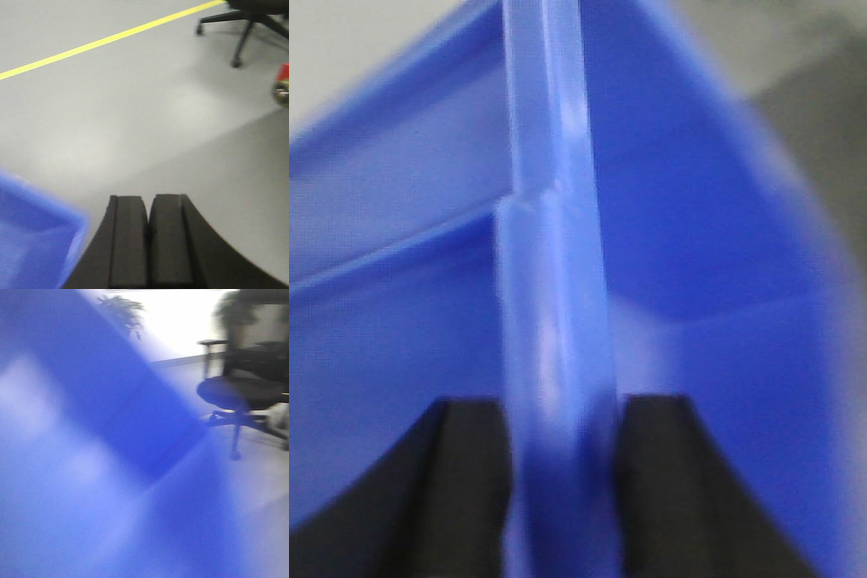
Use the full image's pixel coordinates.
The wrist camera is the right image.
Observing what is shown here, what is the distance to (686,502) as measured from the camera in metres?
0.081

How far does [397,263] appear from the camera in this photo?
17.7 cm

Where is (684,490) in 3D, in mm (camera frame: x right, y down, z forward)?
(15, 28, 85)

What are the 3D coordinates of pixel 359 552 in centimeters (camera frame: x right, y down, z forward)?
(-2.5, 3.0, 6.7)

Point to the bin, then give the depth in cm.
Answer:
[723, 300], 47.4 cm

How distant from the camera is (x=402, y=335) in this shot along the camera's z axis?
180mm

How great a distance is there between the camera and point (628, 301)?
0.463m

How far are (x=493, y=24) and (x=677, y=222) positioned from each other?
10.30 inches

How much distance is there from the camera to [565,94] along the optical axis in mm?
151

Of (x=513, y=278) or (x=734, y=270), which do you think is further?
(x=734, y=270)

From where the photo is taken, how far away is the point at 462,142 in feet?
0.603

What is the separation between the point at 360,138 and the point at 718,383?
31.8 centimetres

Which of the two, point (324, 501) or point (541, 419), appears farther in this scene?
point (324, 501)

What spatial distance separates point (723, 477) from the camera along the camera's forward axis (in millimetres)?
89

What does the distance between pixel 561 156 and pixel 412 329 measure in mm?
73

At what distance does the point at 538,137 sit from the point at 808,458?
0.321m

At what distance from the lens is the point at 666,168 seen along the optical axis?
0.380 meters
